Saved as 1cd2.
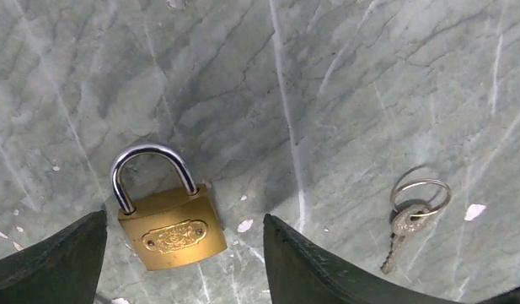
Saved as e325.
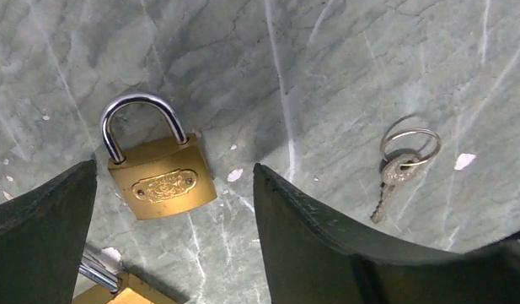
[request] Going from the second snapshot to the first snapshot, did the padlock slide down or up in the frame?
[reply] down
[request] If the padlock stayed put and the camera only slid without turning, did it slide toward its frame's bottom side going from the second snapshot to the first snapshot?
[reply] no
